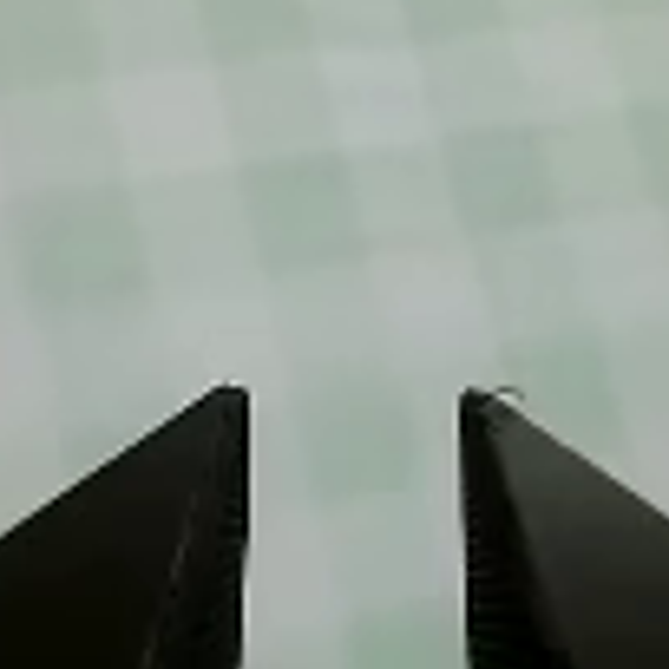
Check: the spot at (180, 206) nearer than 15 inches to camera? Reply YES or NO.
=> NO
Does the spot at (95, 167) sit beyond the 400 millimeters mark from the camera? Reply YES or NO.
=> YES
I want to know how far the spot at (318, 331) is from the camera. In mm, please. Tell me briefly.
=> In camera coordinates, the spot at (318, 331) has a depth of 538 millimeters.
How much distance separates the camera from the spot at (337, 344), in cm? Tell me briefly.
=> The spot at (337, 344) is at a depth of 53.9 centimeters.
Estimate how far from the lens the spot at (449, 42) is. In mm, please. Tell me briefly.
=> The spot at (449, 42) sits 578 millimeters from the camera.
